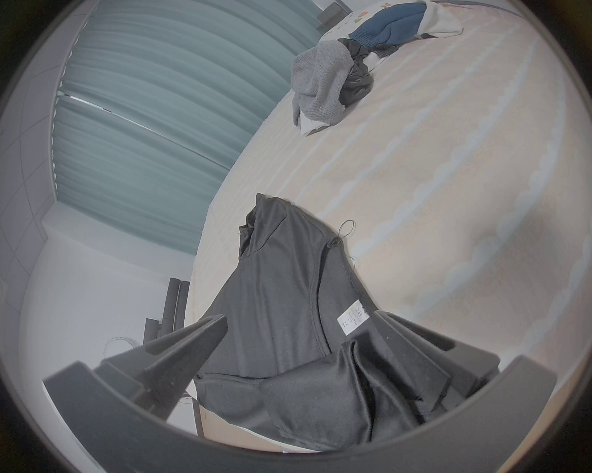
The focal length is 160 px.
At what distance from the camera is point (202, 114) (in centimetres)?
104.2

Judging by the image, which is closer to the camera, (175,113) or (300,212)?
(300,212)

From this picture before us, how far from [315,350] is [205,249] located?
33.31 inches

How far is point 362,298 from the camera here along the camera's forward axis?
139 millimetres

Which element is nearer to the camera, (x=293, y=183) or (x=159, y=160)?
(x=293, y=183)

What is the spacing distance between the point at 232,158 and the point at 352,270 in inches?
64.49

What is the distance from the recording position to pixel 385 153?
173mm

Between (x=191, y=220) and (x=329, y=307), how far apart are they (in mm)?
2262

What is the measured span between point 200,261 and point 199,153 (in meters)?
1.108

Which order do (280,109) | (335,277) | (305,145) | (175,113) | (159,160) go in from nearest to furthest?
1. (335,277)
2. (305,145)
3. (280,109)
4. (175,113)
5. (159,160)

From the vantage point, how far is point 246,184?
59.9 centimetres

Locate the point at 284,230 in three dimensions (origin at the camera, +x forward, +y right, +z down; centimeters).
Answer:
(27.6, -2.0, -1.1)

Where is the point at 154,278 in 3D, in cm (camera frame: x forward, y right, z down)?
(184.5, -210.5, 61.8)

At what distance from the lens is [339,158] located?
0.769ft

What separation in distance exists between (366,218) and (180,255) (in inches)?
113.83

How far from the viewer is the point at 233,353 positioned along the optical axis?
266 mm

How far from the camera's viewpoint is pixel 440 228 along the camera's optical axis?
0.108 meters

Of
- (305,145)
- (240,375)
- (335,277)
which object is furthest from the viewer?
(305,145)

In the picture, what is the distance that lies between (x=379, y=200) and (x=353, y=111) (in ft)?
0.716

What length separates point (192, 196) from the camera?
1624mm

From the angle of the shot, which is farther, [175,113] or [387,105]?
[175,113]

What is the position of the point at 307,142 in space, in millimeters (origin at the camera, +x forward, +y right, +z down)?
(334, 28, -216)

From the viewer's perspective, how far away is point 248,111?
1.137 meters
